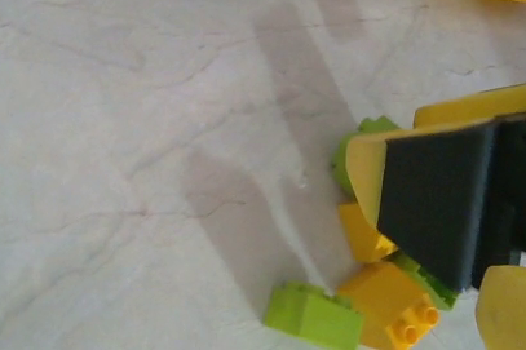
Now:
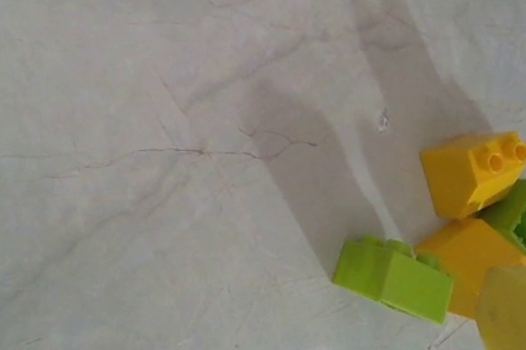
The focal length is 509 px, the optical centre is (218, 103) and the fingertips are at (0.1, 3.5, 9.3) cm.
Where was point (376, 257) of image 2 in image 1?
[295, 300]
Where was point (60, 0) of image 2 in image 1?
[19, 88]
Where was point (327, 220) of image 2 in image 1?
[256, 269]
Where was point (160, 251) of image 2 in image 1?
[108, 302]
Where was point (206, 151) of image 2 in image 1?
[147, 213]
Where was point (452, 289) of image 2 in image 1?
[362, 326]
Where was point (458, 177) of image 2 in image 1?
[368, 225]
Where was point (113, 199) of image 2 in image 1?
[65, 258]
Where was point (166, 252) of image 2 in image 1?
[112, 303]
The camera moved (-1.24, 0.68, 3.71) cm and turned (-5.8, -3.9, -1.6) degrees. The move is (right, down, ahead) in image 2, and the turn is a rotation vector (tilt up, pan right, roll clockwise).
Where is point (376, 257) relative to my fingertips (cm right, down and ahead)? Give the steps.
Match in image 1: (295, 300)
Lens distortion: small
Corrected for the turn = (295, 300) rotated by (5.8, 3.9, 1.6) degrees = (323, 247)
Disparity in x = 323 - 376 = -53 px
Pixels from centre = 323 - 218 = 105 px
Depth = (focal length * move right - pixels from centre * move ahead) / disparity = (509 * (-1.24) - 105 * 3.71) / (-53) = (-631.16 - 389.55) / (-53) = -1020.71 / (-53) = 19.3 cm
Right of the camera = (x - centre x) * depth / focal length = (376 - 218) * 19.3 / 509 = 6.0 cm
Down from the camera = (y - centre y) * depth / focal length = (257 - 103) * 19.3 / 509 = 5.8 cm
Offset = (right, down, depth) - fingertips = (6.0, 5.8, 19.3) - (0.1, 3.5, 9.3) = (5.9, 2.3, 10.0) cm
Would the fingertips close on that exact spot? no
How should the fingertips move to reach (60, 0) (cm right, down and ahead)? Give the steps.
Match in image 1: (19, 88)
Lens distortion: small
Corrected for the turn = (19, 88) rotated by (5.8, 3.9, 1.6) degrees = (58, 32)
Disparity in y = 32 - 0 = 32 px
Pixels from centre = 32 - 103 = -71 px
Depth = (focal length * move down - pixels from centre * move ahead) / disparity = (509 * 0.68 - (-71) * 3.71) / 32 = (346.12 - (-263.41)) / 32 = 609.53 / 32 = 19.0 cm
Right of the camera = (x - centre x) * depth / focal length = (60 - 218) * 19.0 / 509 = -5.9 cm
Down from the camera = (y - centre y) * depth / focal length = (0 - 103) * 19.0 / 509 = -3.8 cm
Offset = (right, down, depth) - fingertips = (-5.9, -3.8, 19.0) - (0.1, 3.5, 9.3) = (-6.0, -7.3, 9.7) cm
Would the fingertips close on that exact spot? no
